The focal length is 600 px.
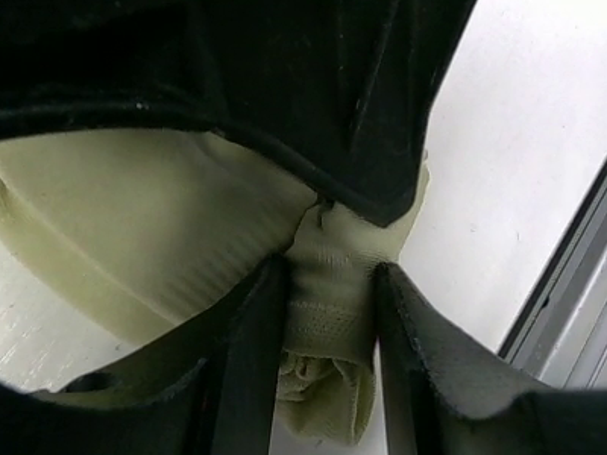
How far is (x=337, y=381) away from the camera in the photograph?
0.479 ft

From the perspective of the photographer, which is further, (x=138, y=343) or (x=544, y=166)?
(x=544, y=166)

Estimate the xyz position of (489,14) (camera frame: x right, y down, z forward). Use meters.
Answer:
(0.061, -0.070, 0.188)

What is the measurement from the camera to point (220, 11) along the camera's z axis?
0.075 meters

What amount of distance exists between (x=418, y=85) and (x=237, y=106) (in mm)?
48

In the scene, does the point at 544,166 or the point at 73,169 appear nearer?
the point at 73,169

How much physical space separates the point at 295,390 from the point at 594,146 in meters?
0.135

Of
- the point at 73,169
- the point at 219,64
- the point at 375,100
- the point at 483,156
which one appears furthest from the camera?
the point at 483,156

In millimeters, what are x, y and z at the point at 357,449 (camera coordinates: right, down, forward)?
(15, 60, 162)

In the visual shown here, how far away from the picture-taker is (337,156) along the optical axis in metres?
0.112

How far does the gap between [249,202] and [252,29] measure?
2.69 inches

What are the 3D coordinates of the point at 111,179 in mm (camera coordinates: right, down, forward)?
(-42, -11, 133)

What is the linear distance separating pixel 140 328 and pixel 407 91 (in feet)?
0.268

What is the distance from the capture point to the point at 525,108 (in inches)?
7.49

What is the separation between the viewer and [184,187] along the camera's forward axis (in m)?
0.140

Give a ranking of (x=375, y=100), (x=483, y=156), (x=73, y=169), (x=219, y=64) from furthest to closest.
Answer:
(x=483, y=156) → (x=73, y=169) → (x=375, y=100) → (x=219, y=64)

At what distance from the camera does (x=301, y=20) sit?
0.292 ft

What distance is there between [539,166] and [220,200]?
10.9cm

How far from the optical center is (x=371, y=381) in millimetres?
147

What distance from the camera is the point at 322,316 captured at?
0.455ft

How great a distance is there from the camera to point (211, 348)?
0.299 feet

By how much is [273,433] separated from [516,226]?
3.82 inches

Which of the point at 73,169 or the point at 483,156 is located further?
the point at 483,156
